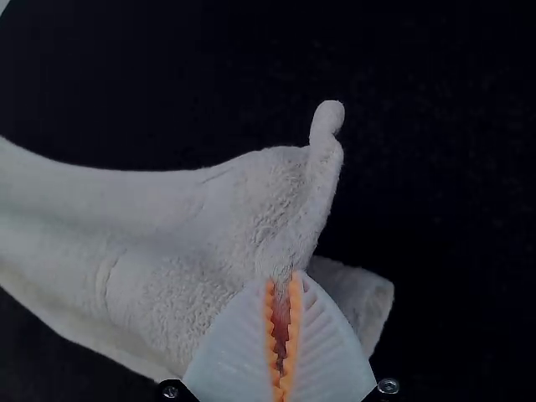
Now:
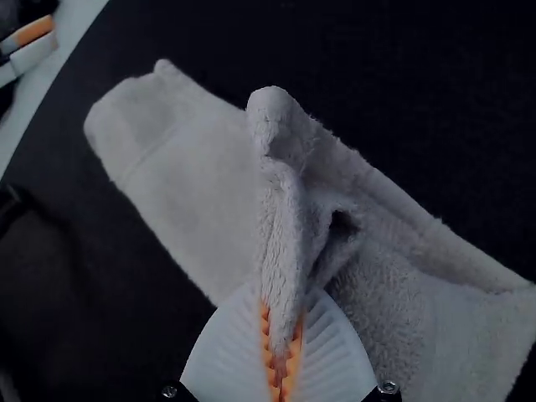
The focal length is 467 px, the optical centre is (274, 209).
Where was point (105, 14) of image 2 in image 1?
out of view
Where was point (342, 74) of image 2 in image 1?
[40, 134]
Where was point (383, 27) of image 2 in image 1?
[60, 92]
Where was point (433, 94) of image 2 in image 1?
[80, 120]
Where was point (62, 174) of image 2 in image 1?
out of view
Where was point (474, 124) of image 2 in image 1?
[98, 126]
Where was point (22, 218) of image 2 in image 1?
out of view
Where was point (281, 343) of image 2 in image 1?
moved
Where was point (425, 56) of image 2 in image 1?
[78, 98]
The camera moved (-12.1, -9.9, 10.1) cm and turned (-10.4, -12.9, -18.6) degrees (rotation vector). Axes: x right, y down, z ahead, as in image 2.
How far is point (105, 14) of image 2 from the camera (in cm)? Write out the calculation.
Same point in image 1: out of view, so can't triangulate
Depth by eye ~ 48.8 cm
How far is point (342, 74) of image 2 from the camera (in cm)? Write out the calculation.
Same point in image 1: (40, 134)
Lens distortion: too large to triangulate
Depth by eye ~ 25.6 cm
